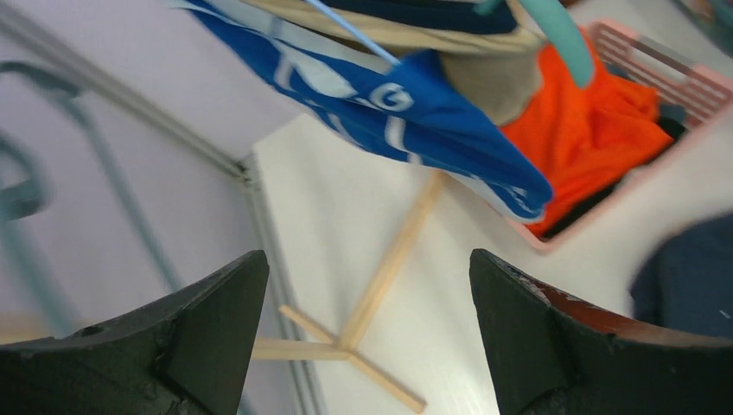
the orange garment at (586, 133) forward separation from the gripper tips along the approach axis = 28.0 cm
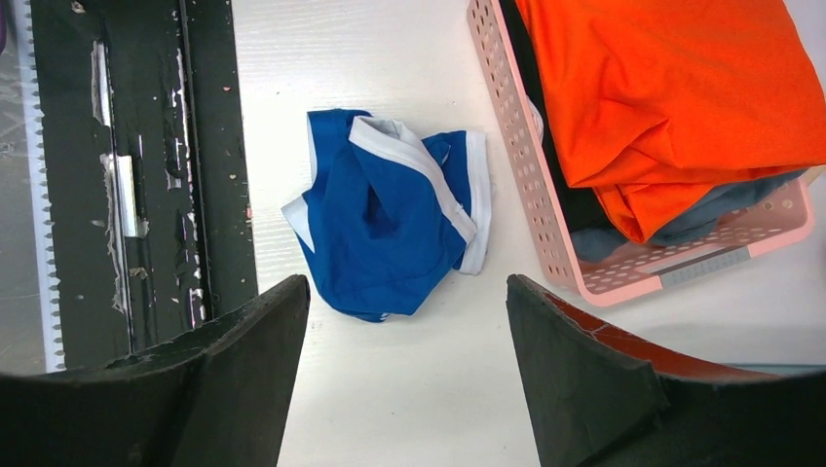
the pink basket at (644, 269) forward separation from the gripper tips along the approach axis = 11.3 cm
